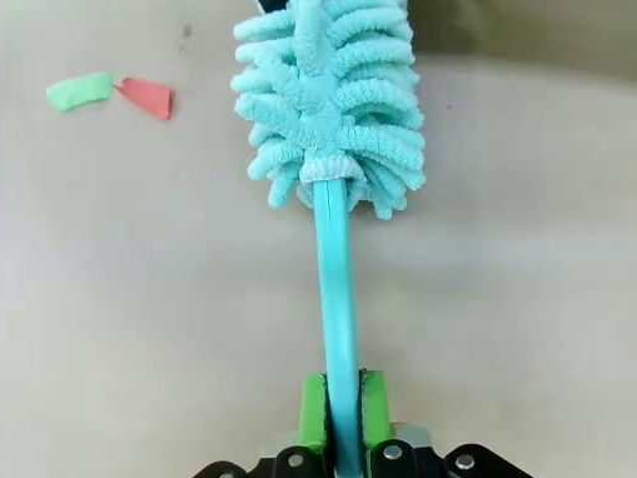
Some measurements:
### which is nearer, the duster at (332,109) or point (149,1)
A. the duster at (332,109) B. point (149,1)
A

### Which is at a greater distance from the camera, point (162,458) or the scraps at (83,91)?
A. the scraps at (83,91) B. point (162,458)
A

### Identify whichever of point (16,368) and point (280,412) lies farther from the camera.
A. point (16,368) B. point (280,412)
A

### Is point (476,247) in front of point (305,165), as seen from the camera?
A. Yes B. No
B

